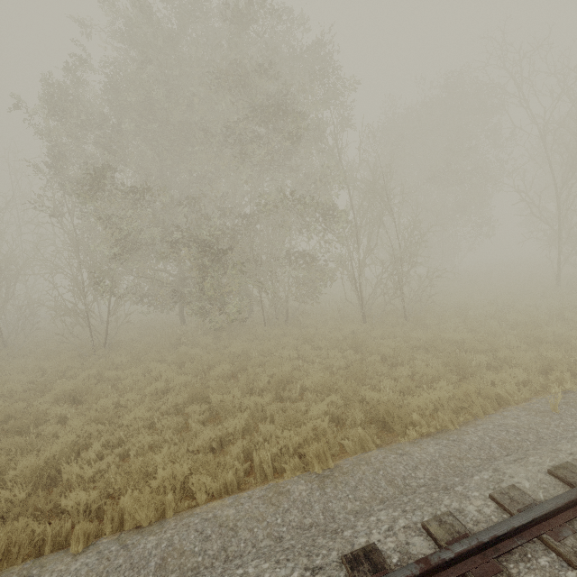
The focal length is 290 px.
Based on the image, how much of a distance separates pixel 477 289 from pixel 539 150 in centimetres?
2583

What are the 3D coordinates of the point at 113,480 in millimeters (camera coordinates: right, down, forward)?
(-3044, 3341, 5008)

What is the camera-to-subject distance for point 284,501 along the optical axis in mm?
3932

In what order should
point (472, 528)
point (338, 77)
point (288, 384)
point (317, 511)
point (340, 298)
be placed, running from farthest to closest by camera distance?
point (340, 298)
point (338, 77)
point (288, 384)
point (317, 511)
point (472, 528)

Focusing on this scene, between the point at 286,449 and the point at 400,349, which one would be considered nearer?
the point at 286,449

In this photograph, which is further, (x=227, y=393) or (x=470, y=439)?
(x=227, y=393)

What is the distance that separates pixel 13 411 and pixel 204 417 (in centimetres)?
538

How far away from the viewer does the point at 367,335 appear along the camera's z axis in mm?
11617

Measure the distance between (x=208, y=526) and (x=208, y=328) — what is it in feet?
38.8

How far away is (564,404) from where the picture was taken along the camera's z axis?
18.0ft

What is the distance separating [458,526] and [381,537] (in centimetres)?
84

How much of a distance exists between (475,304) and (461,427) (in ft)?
40.1

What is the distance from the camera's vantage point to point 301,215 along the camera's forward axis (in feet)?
42.0

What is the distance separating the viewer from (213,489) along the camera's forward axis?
457 cm

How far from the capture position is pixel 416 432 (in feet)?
17.1

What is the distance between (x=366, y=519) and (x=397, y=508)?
42 centimetres

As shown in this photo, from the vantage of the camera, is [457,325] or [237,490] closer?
[237,490]

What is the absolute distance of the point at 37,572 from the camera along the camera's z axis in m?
3.39

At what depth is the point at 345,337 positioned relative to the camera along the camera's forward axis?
469 inches

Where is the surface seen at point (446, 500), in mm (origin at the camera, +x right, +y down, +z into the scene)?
(1937, 2599, 3531)

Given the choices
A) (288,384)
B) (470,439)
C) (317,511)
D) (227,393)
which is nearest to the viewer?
(317,511)

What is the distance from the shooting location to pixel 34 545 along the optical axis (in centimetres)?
398

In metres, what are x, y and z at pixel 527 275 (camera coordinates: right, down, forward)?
(19.13, -1.05, 23.06)
